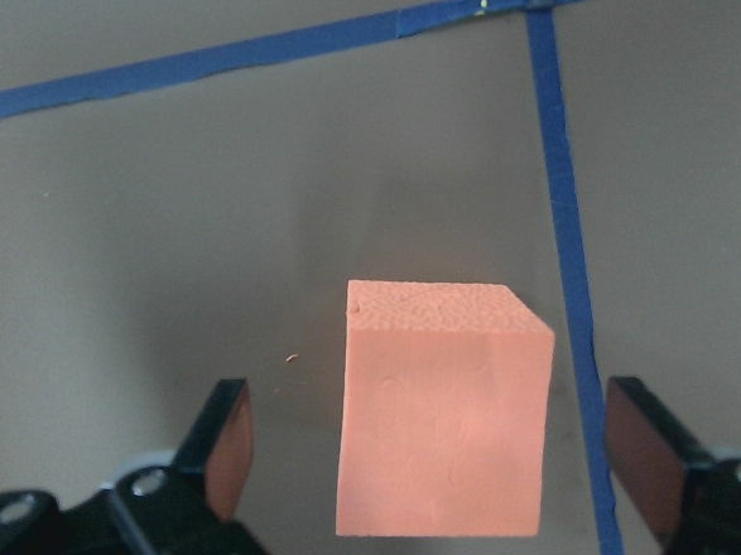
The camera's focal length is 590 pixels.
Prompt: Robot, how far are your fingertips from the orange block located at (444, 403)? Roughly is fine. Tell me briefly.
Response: The distance separating the orange block located at (444, 403) from the fingertips is 1 centimeter.

